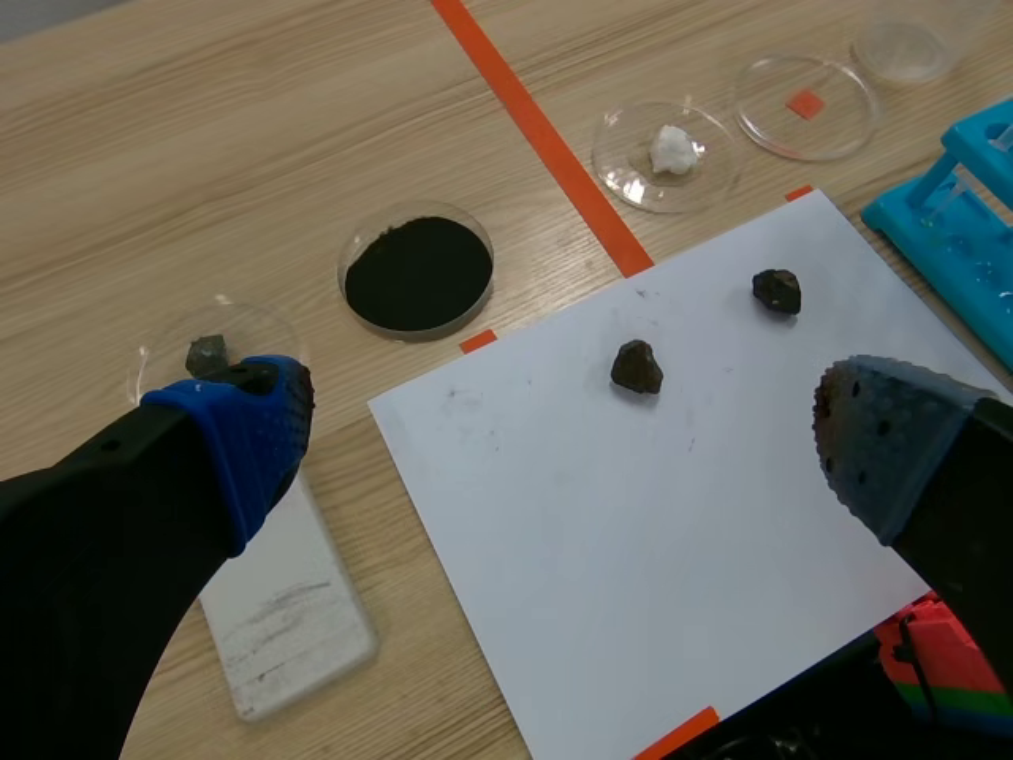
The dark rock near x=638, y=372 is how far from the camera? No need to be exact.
It's roughly 31 centimetres from the lens.
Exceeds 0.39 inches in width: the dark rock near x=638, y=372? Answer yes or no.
yes
